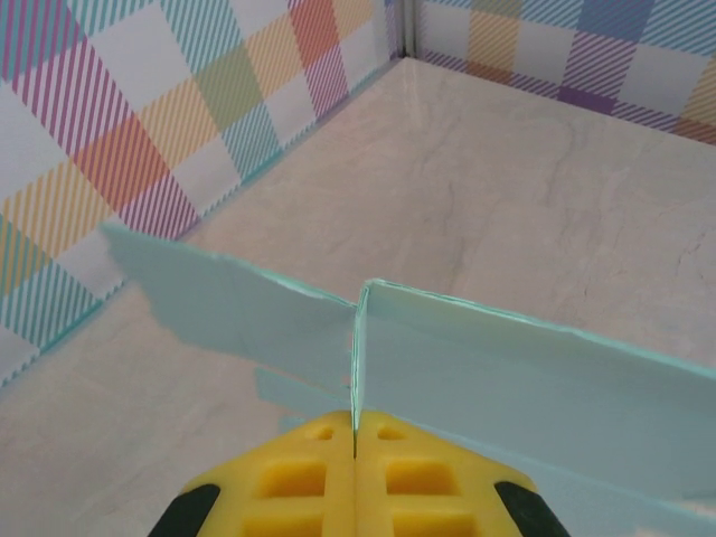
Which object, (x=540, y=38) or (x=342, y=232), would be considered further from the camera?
(x=540, y=38)

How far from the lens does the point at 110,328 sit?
21.17 inches

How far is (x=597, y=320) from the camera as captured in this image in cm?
45.5

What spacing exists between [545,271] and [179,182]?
47.9 centimetres

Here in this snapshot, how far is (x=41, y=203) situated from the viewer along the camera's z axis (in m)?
0.47

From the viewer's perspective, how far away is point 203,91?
1.841 feet

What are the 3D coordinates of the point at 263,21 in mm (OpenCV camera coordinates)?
(-118, -332, 584)

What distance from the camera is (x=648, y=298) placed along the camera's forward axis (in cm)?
46.1

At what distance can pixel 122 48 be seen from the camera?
1.526 ft

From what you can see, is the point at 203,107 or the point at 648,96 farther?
the point at 648,96

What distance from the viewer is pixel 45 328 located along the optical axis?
0.54 meters

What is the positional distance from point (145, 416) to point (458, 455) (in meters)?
0.47

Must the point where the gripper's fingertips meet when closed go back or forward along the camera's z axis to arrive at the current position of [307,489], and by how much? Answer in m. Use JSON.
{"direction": "back", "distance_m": 0.020}

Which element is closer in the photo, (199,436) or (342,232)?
(199,436)

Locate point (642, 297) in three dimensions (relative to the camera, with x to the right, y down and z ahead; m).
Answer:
(0.309, 0.029, 0.463)

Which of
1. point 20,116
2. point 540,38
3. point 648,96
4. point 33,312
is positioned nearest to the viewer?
point 20,116

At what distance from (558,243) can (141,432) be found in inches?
20.06

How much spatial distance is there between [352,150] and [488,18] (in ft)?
1.07

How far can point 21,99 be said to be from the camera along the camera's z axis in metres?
0.42

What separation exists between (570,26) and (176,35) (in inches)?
21.86

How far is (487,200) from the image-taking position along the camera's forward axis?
0.57 metres

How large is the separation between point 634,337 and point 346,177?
16.02 inches

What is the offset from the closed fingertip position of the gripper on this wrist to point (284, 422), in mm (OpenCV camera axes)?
(-68, 117, 346)

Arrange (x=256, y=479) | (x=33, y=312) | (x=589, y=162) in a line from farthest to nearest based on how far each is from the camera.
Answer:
(x=589, y=162) → (x=33, y=312) → (x=256, y=479)

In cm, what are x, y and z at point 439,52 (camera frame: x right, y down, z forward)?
(16.5, -41.1, 82.4)

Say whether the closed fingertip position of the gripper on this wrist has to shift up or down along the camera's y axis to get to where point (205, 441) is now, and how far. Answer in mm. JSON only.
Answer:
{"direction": "down", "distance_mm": 137}

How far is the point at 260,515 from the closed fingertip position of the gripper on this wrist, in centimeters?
3.7
